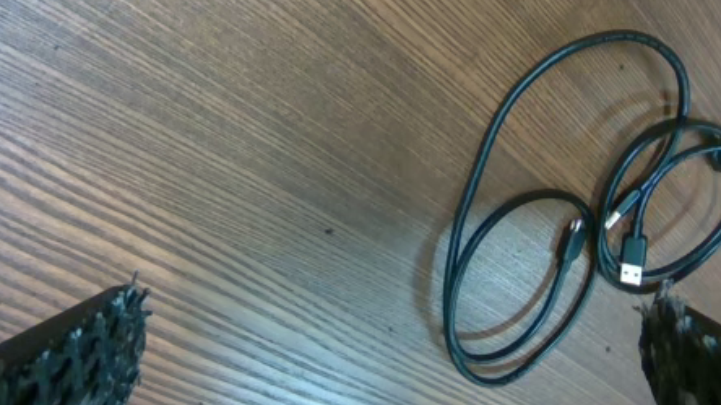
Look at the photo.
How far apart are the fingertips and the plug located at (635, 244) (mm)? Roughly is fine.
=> 297 mm
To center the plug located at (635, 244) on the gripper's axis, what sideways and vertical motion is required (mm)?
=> 155 mm to the right; 145 mm down
